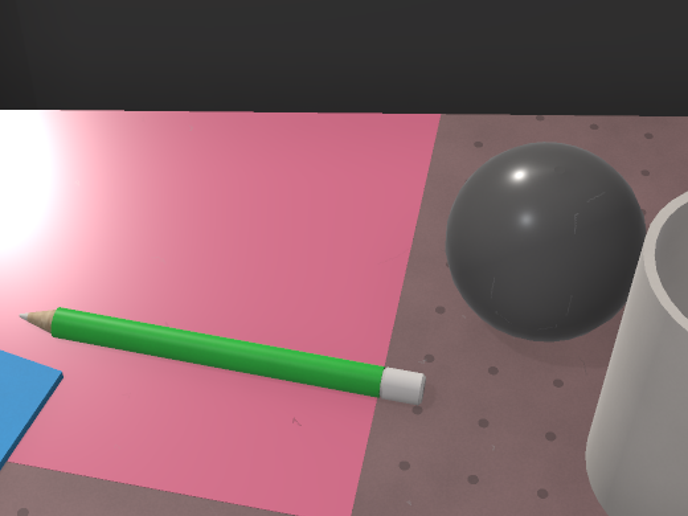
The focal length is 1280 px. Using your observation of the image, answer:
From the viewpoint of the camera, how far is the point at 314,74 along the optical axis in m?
0.504

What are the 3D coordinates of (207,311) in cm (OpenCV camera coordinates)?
(-4.8, 1.9, 44.8)

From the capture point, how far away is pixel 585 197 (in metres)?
0.399

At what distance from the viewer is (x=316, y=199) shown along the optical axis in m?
0.486

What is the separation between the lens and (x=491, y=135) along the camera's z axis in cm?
51.3

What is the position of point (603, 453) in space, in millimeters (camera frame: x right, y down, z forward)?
(79, 59, 387)

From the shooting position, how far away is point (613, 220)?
1.313 ft

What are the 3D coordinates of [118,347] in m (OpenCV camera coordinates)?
(-0.076, 0.030, 0.430)

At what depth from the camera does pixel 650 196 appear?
491mm

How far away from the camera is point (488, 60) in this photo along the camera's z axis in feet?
1.640

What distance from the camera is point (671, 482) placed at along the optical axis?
0.363 meters

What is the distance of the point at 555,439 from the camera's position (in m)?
0.415
